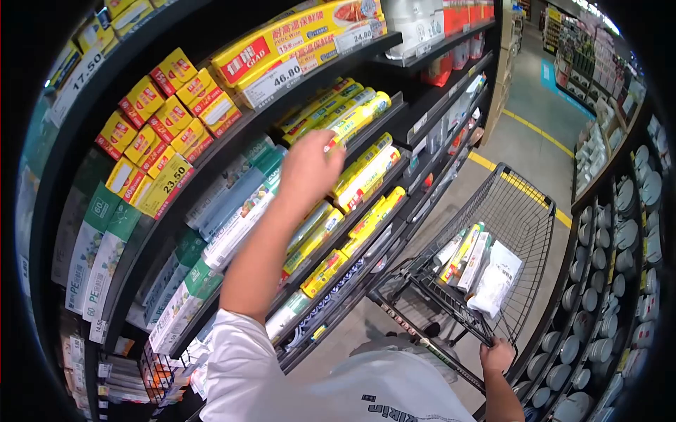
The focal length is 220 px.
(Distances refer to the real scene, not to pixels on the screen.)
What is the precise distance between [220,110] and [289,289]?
1.639ft

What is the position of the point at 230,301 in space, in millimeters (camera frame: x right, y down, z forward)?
(-176, 124, 281)

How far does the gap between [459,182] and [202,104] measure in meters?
1.778

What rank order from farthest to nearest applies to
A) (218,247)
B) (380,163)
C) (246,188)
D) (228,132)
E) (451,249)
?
(451,249) > (380,163) > (246,188) > (218,247) > (228,132)

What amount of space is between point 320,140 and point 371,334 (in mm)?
1318

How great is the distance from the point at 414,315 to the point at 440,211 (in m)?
0.781

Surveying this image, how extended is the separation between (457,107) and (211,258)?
1199 millimetres

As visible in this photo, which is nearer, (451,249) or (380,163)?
(380,163)

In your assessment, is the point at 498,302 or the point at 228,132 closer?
the point at 228,132

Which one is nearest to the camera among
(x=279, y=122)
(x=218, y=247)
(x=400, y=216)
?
(x=218, y=247)

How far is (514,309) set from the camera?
0.566 meters

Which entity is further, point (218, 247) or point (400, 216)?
point (400, 216)

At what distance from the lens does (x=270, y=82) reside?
0.237 m

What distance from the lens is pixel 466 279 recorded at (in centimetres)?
77.3

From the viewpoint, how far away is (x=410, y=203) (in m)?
1.125

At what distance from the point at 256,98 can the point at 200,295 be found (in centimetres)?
37.2

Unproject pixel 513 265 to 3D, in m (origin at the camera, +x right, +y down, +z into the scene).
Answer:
(0.718, 0.192, 0.706)

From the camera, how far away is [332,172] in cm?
30.9

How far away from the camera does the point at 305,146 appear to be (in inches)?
11.41

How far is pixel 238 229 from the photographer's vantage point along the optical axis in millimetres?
359

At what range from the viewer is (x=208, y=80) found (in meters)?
0.185

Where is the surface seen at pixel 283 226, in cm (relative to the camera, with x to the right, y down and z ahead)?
(-8.5, 0.8, 28.8)

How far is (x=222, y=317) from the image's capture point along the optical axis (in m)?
0.260
